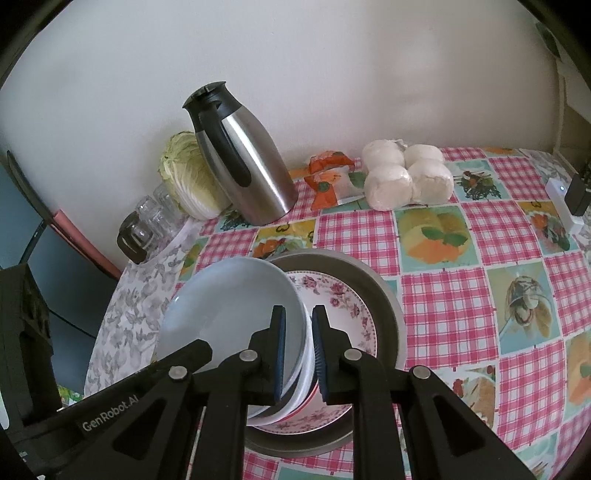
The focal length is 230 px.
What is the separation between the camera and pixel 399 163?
0.988 ft

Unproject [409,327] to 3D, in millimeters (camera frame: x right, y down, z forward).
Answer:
(130, 84, 225)

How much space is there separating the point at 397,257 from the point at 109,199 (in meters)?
1.074

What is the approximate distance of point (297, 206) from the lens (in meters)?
0.423

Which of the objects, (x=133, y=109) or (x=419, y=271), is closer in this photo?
(x=419, y=271)

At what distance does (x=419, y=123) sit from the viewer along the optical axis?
376 mm

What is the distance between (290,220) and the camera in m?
0.406

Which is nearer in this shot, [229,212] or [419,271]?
[419,271]

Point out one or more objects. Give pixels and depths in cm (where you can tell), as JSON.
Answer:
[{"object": "pale blue bowl", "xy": [229, 303], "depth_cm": 15.5}, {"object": "black plug", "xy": [569, 204]}, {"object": "round steel tray", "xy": [388, 295], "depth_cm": 20.1}, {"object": "floral plate", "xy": [343, 299], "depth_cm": 22.9}, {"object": "white bowl", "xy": [300, 342]}]

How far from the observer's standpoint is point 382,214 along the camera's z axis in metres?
0.332

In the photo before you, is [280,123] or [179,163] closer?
[179,163]

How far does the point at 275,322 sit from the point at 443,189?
30.9 cm

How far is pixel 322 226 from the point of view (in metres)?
0.362

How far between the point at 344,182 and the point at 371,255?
13.5 centimetres

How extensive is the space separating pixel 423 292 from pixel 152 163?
75.3cm

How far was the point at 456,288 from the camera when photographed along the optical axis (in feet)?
0.735

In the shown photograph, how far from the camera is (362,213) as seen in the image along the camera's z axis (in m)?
0.348

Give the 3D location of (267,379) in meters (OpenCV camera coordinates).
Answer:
(-0.009, 0.043, 0.068)
